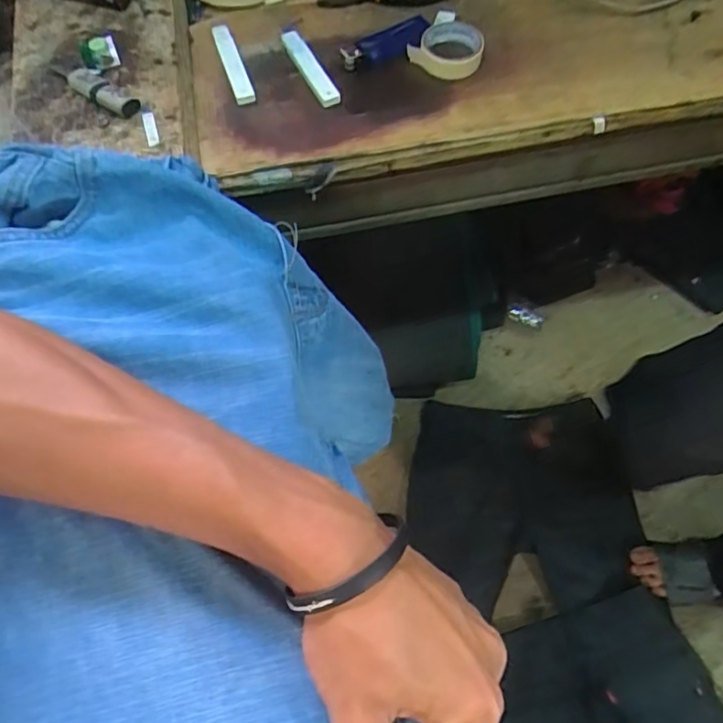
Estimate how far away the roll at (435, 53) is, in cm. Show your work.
Opposite edges: (406, 49), (484, 49)
True size ~ 6.4 cm
Size in pixels = 484 - 406 = 78 px
Focal length ~ 560 px
Distance from the camera = focal length * true size / size in pixels = 560 * 6.4 / 78 = 45.9 cm
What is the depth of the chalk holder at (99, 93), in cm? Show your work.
Opposite edges: (69, 72), (136, 114)
True size ~ 5.8 cm
Size in pixels = sqrt((136 - 69)**2 + (114 - 72)**2) = 79 px
Distance from the camera = focal length * true size / size in pixels = 560 * 5.8 / 79 = 41.1 cm
